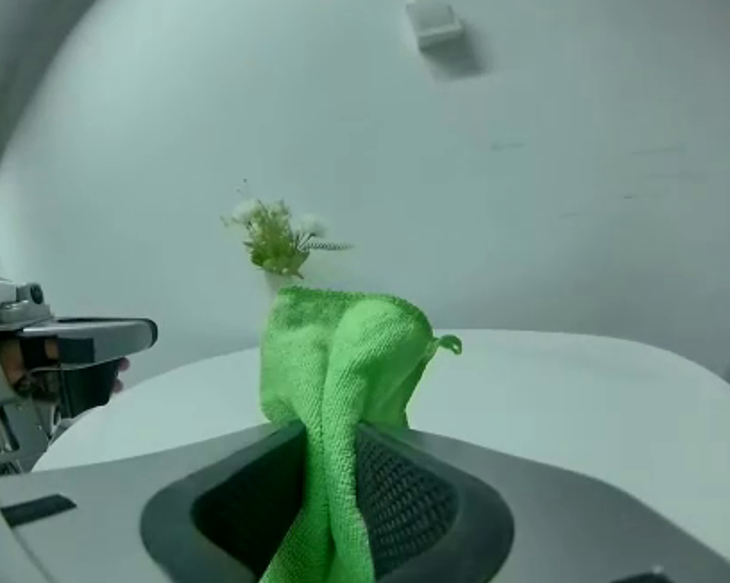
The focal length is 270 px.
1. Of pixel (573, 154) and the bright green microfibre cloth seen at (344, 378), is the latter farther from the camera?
no
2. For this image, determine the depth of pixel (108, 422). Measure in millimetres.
Depth: 416 mm.
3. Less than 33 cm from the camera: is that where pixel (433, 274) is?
no
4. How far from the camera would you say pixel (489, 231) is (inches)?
Maybe 20.1 in.
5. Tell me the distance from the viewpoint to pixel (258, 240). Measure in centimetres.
45.4 cm or so.
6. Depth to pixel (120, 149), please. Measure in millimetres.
591 mm, roughly.
